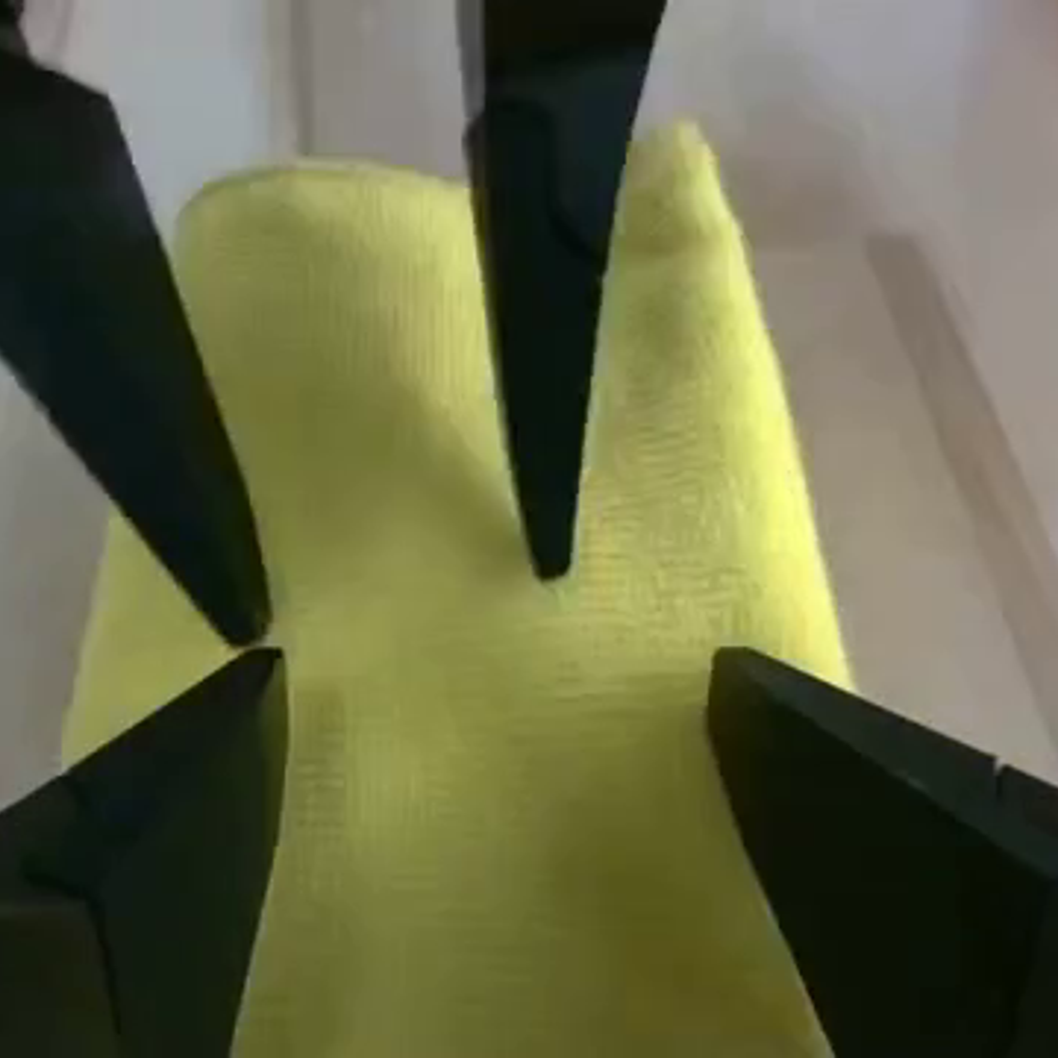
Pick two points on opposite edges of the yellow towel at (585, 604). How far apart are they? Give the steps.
Physical size ≈ 7.3 cm
Edges: (274, 629), (827, 585)
Size in the image = √((827 - 274)² + (629 - 585)²) = 555 px
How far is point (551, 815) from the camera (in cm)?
11.3
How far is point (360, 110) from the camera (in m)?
0.215
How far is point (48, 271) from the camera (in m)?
0.090
